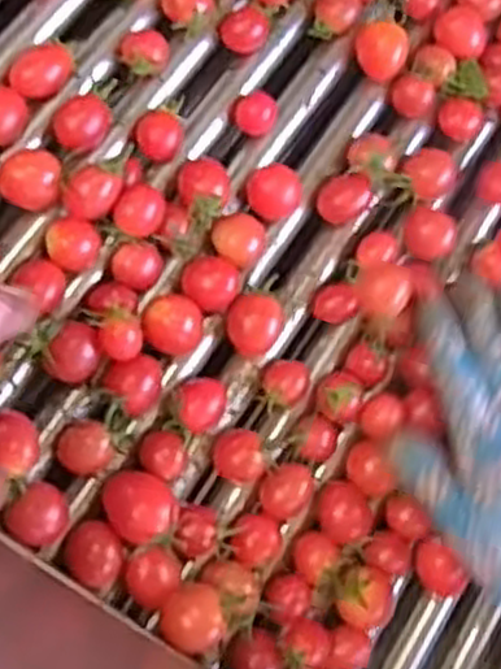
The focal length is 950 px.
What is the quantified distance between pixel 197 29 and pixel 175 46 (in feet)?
0.06

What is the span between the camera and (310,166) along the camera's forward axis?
515mm

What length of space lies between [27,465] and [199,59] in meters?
0.22

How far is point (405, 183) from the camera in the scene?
50.7cm

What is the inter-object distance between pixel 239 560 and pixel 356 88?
0.26m

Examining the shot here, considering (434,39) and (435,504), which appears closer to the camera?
(435,504)

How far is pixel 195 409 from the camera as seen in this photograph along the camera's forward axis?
18.49 inches

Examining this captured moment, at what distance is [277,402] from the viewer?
48.5cm

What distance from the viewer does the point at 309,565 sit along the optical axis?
0.48 metres

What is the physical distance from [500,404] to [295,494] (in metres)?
0.11

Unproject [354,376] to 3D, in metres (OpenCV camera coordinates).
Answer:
(0.055, 0.021, 0.499)

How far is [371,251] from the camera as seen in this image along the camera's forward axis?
0.50 meters

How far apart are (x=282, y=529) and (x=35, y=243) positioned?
0.19 metres

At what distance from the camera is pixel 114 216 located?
1.490ft

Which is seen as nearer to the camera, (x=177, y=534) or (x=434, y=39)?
(x=177, y=534)

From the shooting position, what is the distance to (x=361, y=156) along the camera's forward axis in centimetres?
50.1

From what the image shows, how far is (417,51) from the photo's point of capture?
532mm

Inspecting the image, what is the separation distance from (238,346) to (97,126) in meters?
0.13

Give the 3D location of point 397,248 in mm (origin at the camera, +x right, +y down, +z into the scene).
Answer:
(82, -48, 525)

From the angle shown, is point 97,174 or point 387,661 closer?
point 97,174

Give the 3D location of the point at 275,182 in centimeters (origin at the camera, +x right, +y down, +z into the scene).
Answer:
(1.3, -7.8, 48.7)
